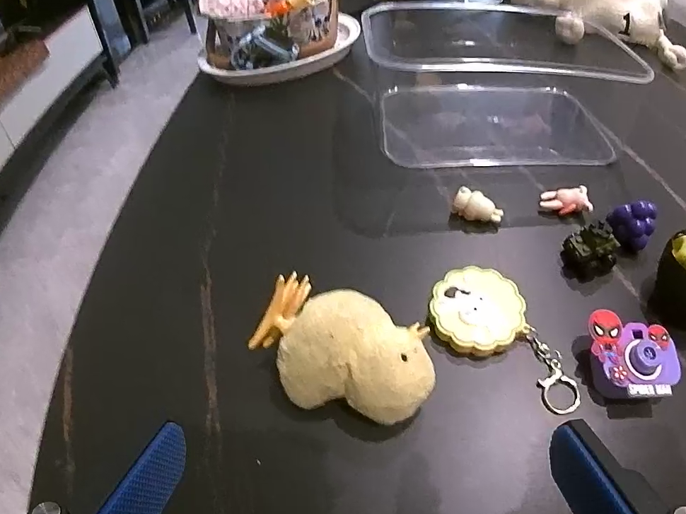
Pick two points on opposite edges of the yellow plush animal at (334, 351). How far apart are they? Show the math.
Physical span ≈ 9.4 cm
Endpoints: (261, 318), (429, 395)
Span in the image = √((429 − 261)² + (395 − 318)²) = 185 px
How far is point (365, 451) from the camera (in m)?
0.217
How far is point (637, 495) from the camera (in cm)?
7.0
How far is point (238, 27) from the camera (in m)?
0.424
